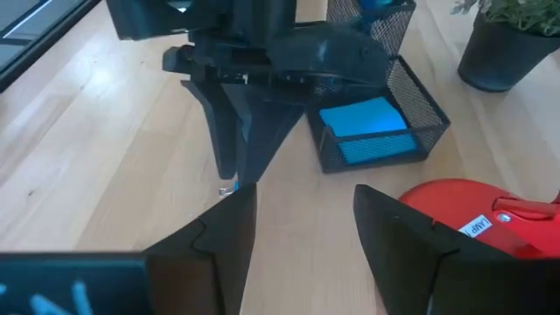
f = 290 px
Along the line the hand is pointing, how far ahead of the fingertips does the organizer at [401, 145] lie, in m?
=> Approx. 0.151 m
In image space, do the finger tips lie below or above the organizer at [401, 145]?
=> Below
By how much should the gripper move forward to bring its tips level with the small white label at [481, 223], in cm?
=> Approx. 8.5 cm
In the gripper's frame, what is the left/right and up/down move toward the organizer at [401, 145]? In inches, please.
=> Right: 4.0 in, down: 1.0 in
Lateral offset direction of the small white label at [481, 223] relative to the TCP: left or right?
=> Right
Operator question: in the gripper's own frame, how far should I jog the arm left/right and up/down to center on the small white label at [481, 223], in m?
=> Right: 0.141 m, down: 0.064 m
